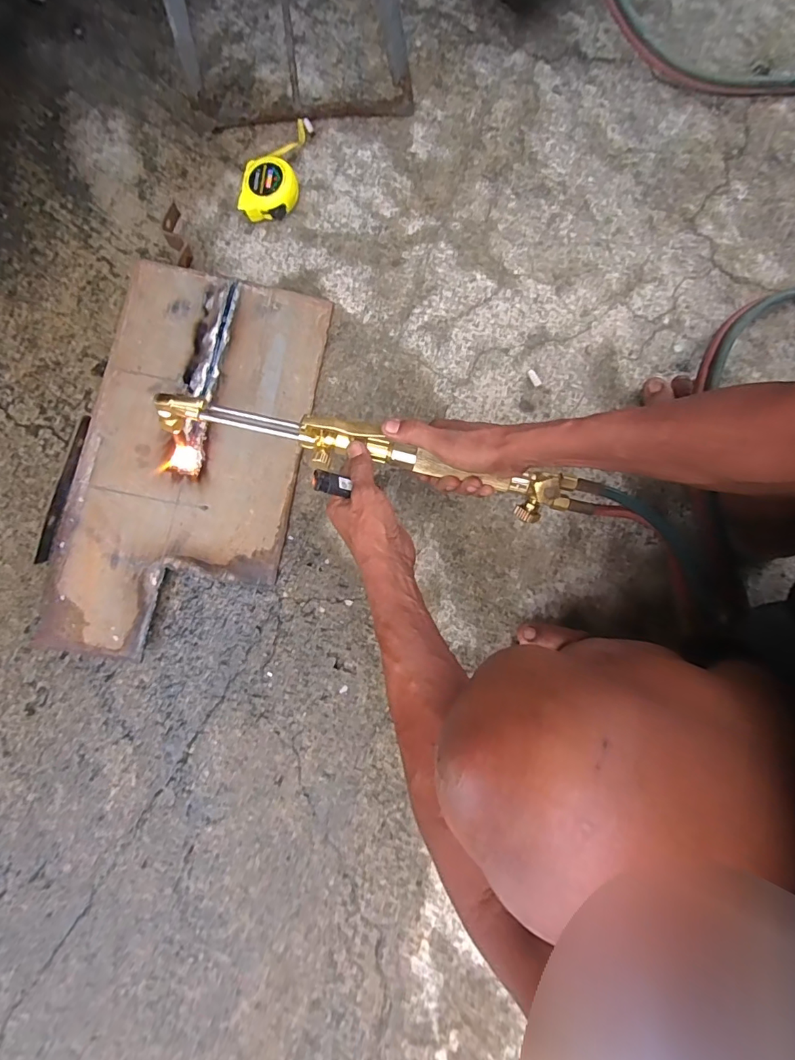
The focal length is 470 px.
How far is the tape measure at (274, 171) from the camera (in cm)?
66.2
